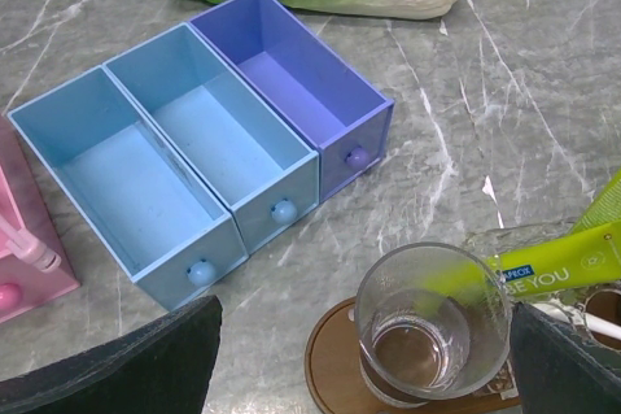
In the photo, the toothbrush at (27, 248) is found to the left of the gripper.
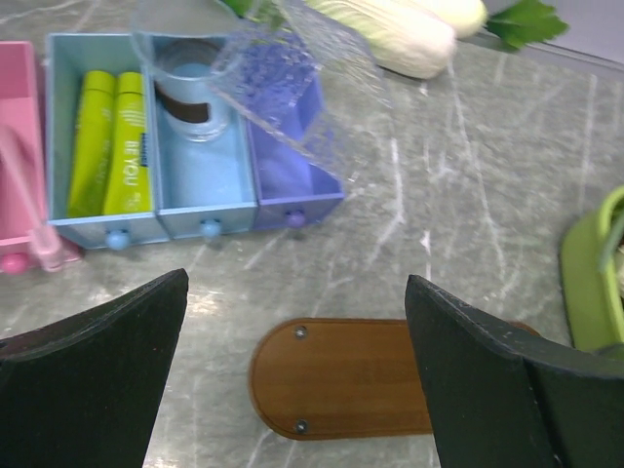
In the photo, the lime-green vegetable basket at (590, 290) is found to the right of the gripper.
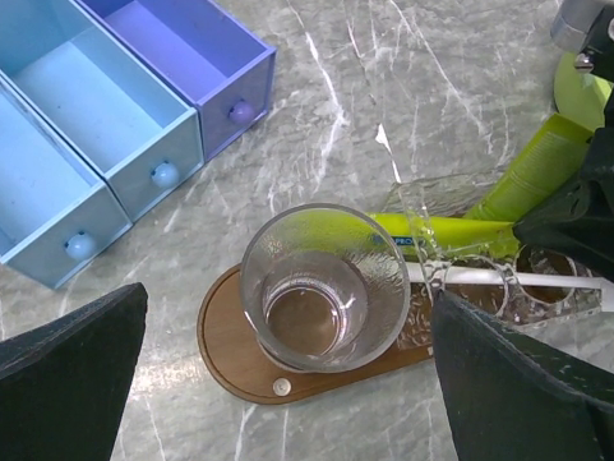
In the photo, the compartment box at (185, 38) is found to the left of the gripper.
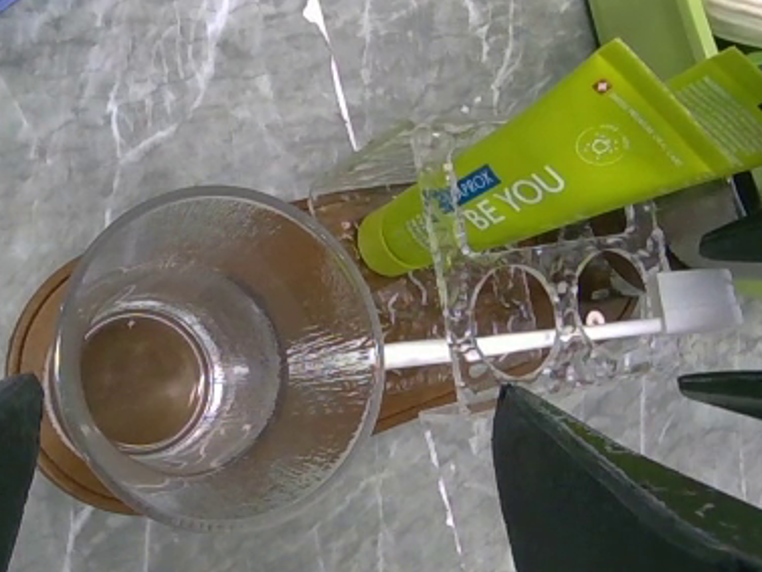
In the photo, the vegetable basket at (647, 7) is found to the right of the gripper.
